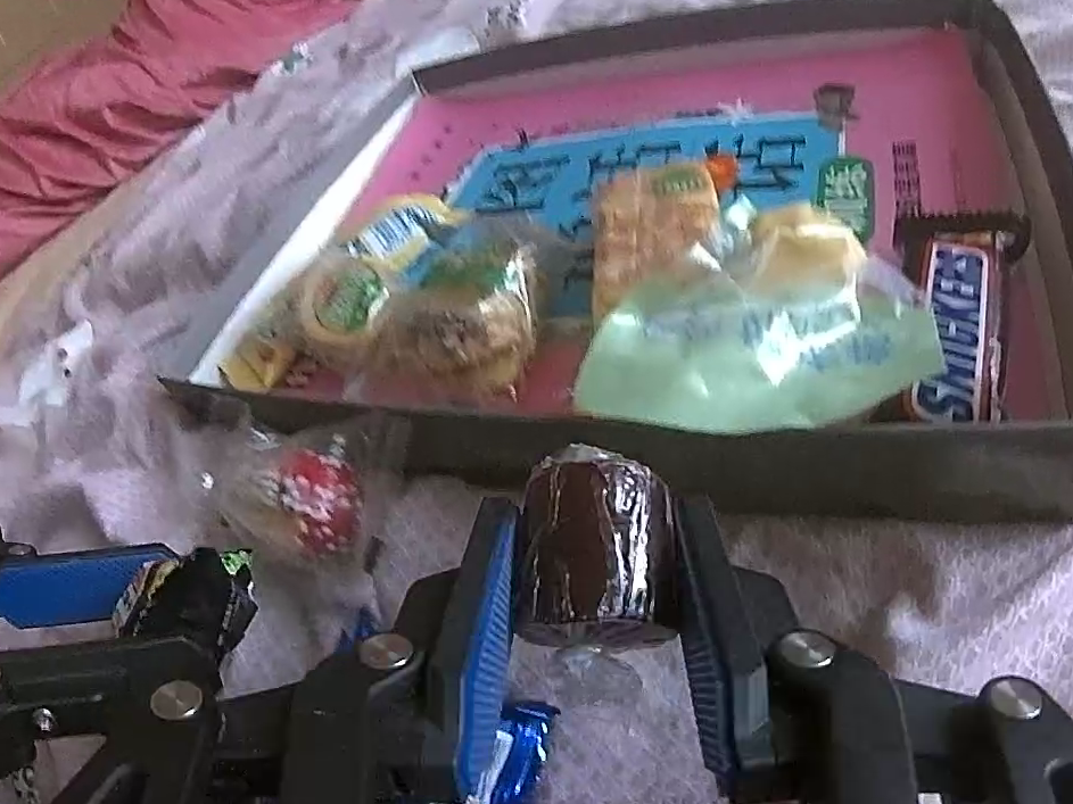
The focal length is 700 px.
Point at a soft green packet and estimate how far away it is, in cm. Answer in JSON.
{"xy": [704, 355], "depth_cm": 14.9}
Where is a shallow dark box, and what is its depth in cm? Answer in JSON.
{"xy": [1020, 467], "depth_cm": 12.2}
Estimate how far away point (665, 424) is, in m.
0.142
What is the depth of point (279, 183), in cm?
35.8
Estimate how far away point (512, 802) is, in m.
0.122
